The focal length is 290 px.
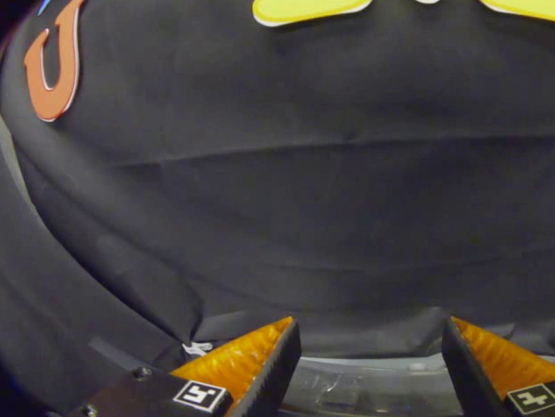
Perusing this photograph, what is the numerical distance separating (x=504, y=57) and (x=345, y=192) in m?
0.296

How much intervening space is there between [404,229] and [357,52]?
337mm

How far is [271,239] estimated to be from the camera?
557 mm

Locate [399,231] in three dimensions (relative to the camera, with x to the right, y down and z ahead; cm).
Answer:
(20.6, 4.5, 45.5)

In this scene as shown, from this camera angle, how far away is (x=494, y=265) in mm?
482

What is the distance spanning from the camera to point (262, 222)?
0.518 meters

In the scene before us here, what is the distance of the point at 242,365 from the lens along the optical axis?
104 mm

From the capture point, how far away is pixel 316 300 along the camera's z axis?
776mm

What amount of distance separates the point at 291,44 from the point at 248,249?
469mm

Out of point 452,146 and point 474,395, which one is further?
point 452,146

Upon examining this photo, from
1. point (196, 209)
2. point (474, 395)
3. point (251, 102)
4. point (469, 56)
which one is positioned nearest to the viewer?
point (474, 395)

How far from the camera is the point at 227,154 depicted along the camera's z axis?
40.5cm

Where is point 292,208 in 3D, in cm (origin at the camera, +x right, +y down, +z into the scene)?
(2.4, -0.1, 46.5)

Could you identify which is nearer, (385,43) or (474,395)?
(474,395)

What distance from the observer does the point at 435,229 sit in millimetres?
430

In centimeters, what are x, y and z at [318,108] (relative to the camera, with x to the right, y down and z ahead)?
(4.0, -13.0, 30.7)

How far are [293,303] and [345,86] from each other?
2.360 ft

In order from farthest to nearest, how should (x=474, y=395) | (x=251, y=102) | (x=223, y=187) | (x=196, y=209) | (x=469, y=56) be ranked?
(x=196, y=209) → (x=223, y=187) → (x=251, y=102) → (x=469, y=56) → (x=474, y=395)

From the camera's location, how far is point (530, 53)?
163 mm

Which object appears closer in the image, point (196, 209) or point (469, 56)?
point (469, 56)

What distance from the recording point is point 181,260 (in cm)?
74.0

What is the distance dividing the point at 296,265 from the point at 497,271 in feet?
1.547

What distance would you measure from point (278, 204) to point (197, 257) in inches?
13.65
